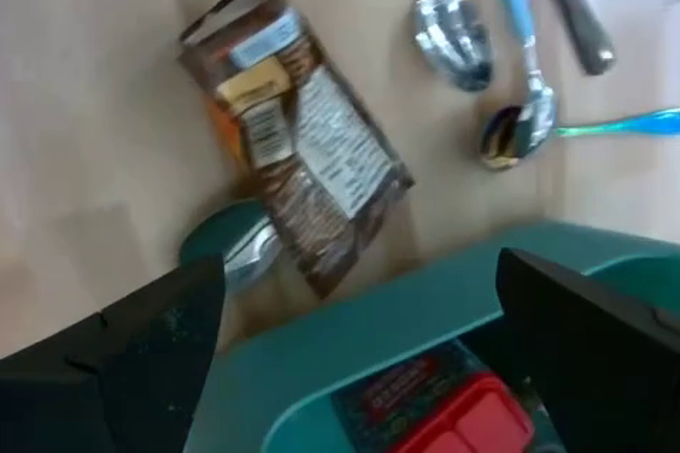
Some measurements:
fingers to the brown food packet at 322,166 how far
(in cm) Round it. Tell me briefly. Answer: The brown food packet at 322,166 lies roughly 10 centimetres from the fingertips.
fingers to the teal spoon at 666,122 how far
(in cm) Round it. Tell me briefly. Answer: The teal spoon at 666,122 lies roughly 27 centimetres from the fingertips.
